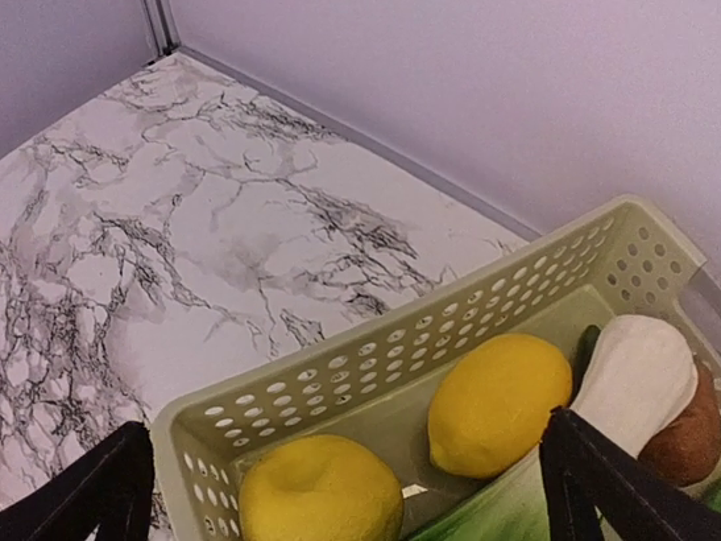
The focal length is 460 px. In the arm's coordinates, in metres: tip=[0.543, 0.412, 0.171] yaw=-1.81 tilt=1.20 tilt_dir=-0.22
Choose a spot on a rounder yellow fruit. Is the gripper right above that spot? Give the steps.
Rounder yellow fruit: at (320, 488)
Spot straight below the gripper: (351, 499)
Offset right in the image ≈ -0.012 m
Offset up in the image ≈ 0.004 m
Image right, in the arm's axes = (cos(yaw), sin(yaw)) = (cos(-1.81), sin(-1.81)) = (-0.237, -0.972)
Image up, in the arm's axes = (-sin(yaw), cos(yaw)) = (0.972, -0.237)
Move = offset right × image right + offset up × image up = -0.012 × (-0.237, -0.972) + 0.004 × (0.972, -0.237) = (0.007, 0.011) m
Target = tip + move = (0.543, 0.412) + (0.007, 0.011) = (0.550, 0.423) m
Distance to move = √(0.007² + 0.011²) = 0.013 m
Lined up (within 0.02 m)? 0.013 < 0.02, so yes
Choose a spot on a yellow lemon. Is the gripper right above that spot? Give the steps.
Yellow lemon: at (498, 403)
Spot straight below the gripper: (351, 499)
Offset right in the image ≈ 0.068 m
Offset up in the image ≈ 0.040 m
Image right, in the arm's axes = (cos(yaw), sin(yaw)) = (cos(-1.81), sin(-1.81)) = (-0.237, -0.972)
Image up, in the arm's axes = (-sin(yaw), cos(yaw)) = (0.972, -0.237)
Move = offset right × image right + offset up × image up = 0.068 × (-0.237, -0.972) + 0.040 × (0.972, -0.237) = (0.023, -0.076) m
Target = tip + move = (0.543, 0.412) + (0.023, -0.076) = (0.566, 0.336) m
Distance to move = √(0.023² + (-0.076)²) = 0.079 m
Lined up (within 0.02 m)? 0.079 ≥ 0.02, so no
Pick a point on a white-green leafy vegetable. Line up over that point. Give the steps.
White-green leafy vegetable: at (634, 383)
Spot straight below the gripper: (351, 499)
Offset right in the image ≈ 0.123 m
Offset up in the image ≈ 0.030 m
Image right, in the arm's axes = (cos(yaw), sin(yaw)) = (cos(-1.81), sin(-1.81)) = (-0.237, -0.972)
Image up, in the arm's axes = (-sin(yaw), cos(yaw)) = (0.972, -0.237)
Move = offset right × image right + offset up × image up = 0.123 × (-0.237, -0.972) + 0.030 × (0.972, -0.237) = (0.000, -0.127) m
Target = tip + move = (0.543, 0.412) + (0.000, -0.127) = (0.543, 0.285) m
Distance to move = √(0.000² + (-0.127)²) = 0.127 m
Lined up already (within 0.02 m)? 0.127 ≥ 0.02, so no
